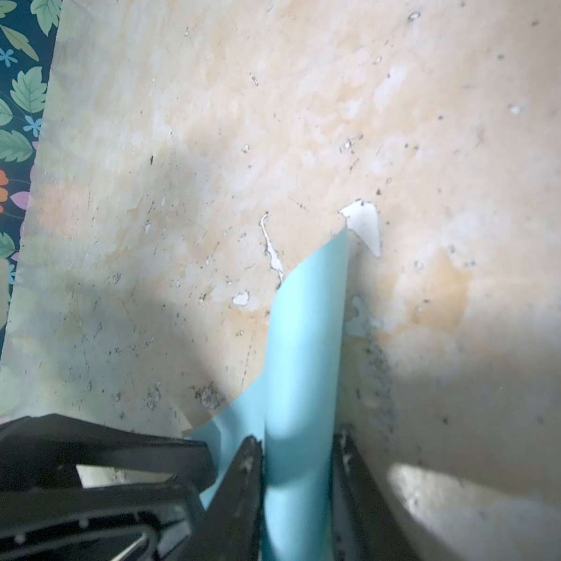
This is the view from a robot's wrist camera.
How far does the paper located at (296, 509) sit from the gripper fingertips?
2.0 cm
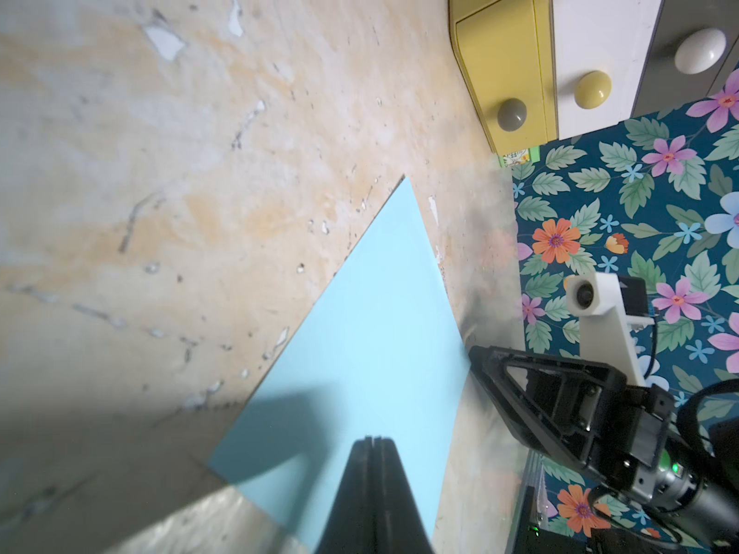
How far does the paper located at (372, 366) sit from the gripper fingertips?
3.5 cm
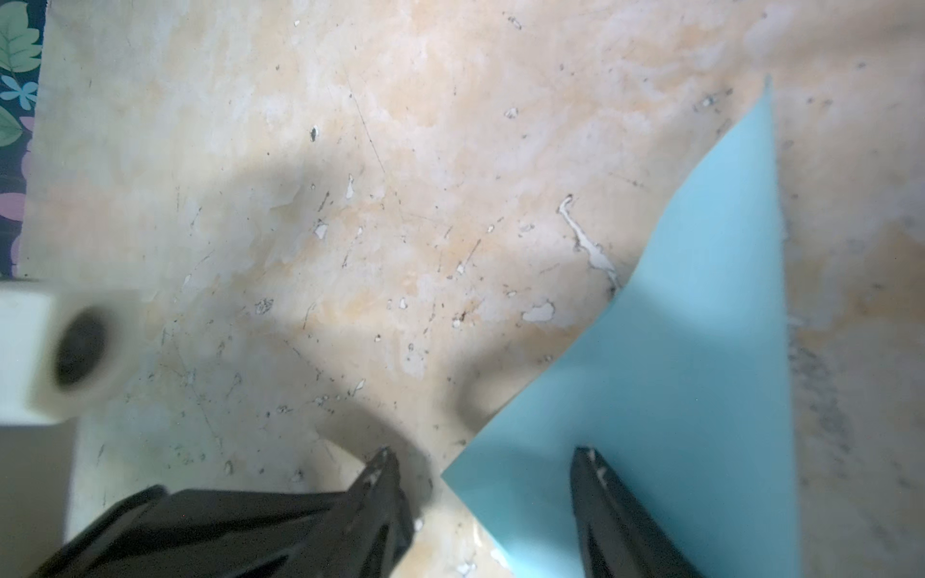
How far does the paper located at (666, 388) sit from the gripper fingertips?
5.5 cm
